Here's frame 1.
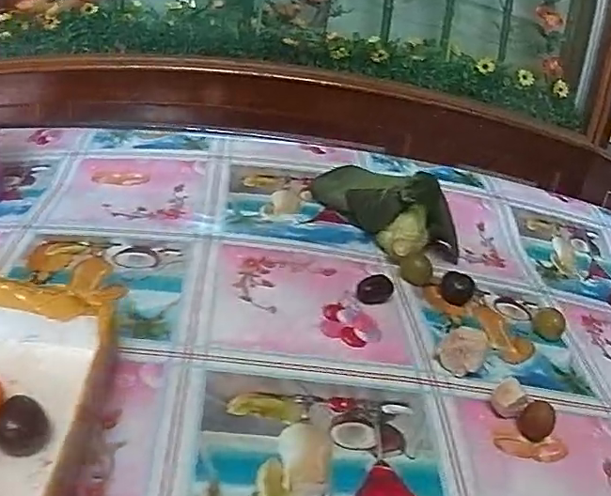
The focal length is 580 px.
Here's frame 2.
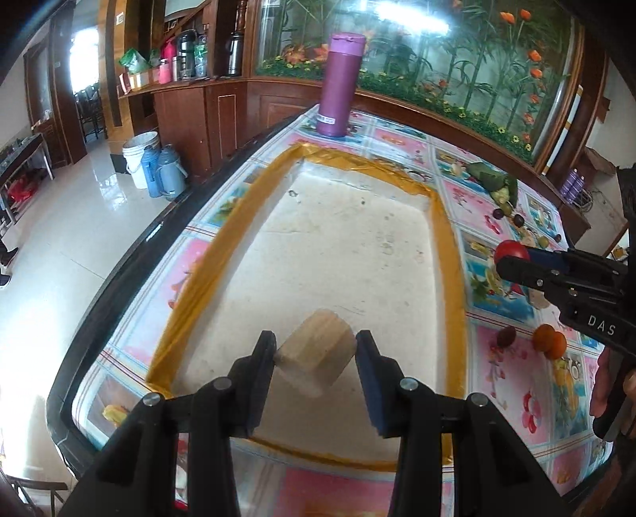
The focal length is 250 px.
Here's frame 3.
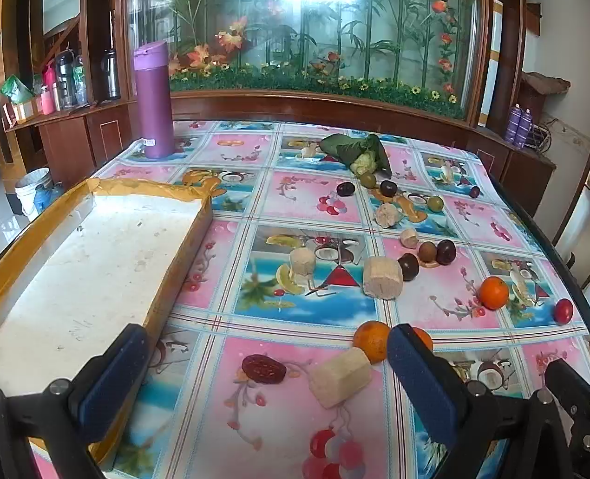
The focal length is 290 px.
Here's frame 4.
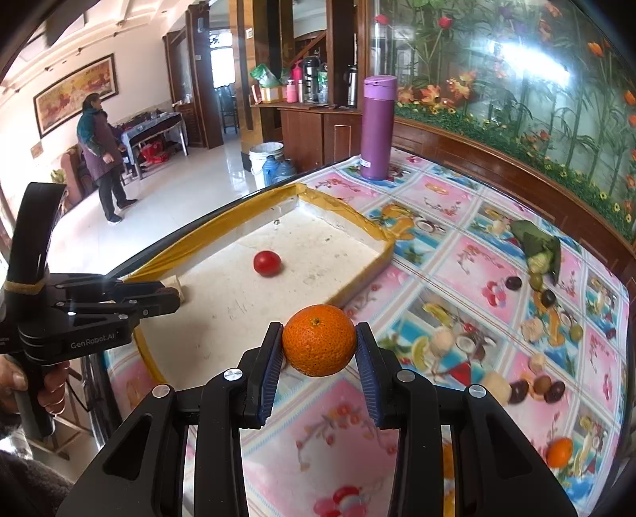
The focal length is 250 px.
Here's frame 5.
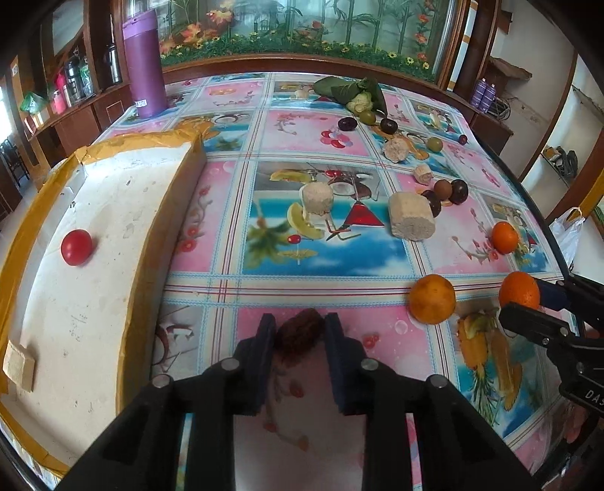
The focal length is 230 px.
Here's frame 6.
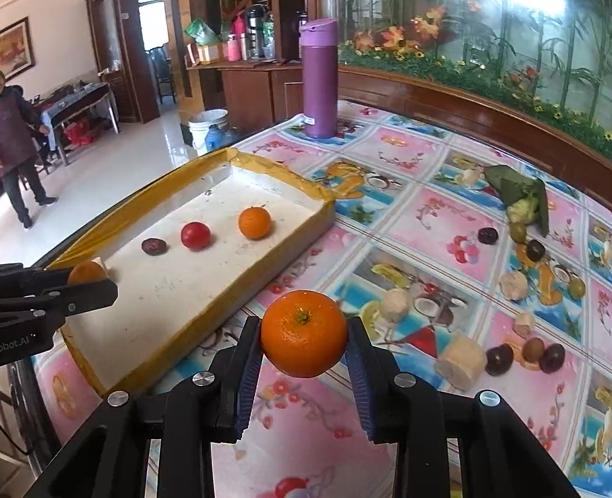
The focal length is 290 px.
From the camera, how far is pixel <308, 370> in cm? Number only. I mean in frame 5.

11.9

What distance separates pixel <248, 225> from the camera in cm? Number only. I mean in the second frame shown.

20.3

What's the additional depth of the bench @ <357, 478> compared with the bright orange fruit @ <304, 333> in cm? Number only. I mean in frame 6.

4.5

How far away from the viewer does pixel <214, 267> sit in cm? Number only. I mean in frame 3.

26.8

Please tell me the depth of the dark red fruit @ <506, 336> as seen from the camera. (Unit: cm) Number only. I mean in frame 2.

18.3

